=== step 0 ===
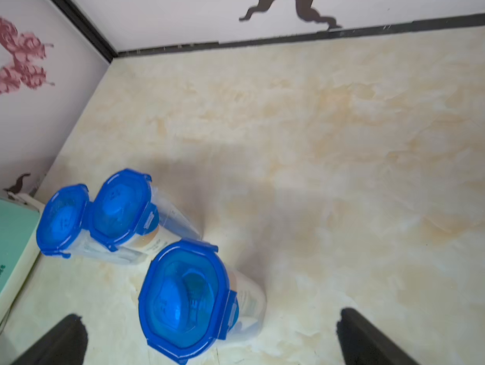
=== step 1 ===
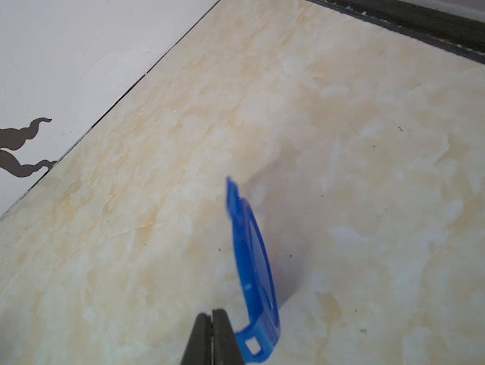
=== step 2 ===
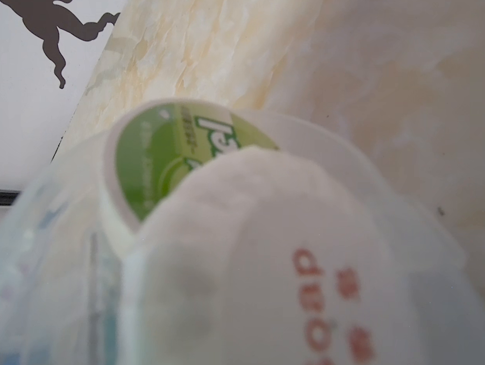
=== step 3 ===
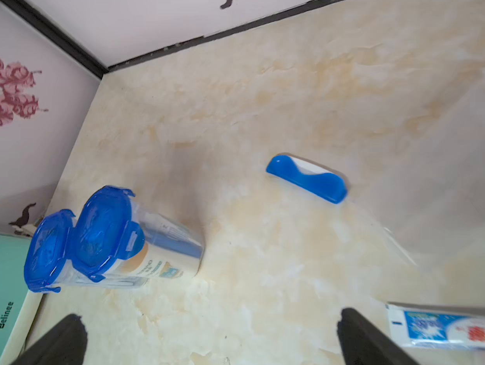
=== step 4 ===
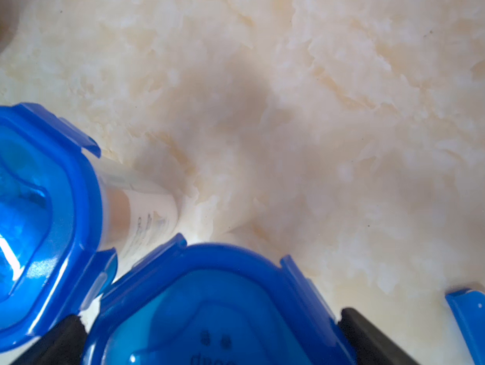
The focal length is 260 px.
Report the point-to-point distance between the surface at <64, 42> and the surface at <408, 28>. ~12.7 inches
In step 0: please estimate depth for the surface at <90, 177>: ~21.6 inches
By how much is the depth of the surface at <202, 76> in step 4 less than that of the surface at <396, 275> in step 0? 2.6 inches
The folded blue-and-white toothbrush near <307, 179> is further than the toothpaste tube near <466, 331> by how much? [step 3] ~4.0 inches
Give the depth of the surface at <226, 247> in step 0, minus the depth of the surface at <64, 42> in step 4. 5.3 inches
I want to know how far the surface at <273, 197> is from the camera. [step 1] ~10.4 inches
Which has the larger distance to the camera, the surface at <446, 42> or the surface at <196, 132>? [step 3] the surface at <196, 132>
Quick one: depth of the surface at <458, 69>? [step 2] ~4.3 inches
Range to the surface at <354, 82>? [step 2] ~5.2 inches
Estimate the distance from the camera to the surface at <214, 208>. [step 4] ~9.1 inches
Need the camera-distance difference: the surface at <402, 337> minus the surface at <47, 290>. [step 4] ~5.3 inches
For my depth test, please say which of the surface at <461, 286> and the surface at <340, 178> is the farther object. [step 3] the surface at <340, 178>
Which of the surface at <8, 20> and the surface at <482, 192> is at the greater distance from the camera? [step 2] the surface at <8, 20>
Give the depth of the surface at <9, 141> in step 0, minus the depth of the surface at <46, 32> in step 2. 8.2 inches
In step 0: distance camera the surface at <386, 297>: ~11.9 inches
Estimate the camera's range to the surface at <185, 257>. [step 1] ~10.8 inches
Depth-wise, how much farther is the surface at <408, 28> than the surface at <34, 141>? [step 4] ~6.0 inches
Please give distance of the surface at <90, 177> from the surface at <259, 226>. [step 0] ~15.9 inches
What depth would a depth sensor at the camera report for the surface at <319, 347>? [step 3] ~10.5 inches
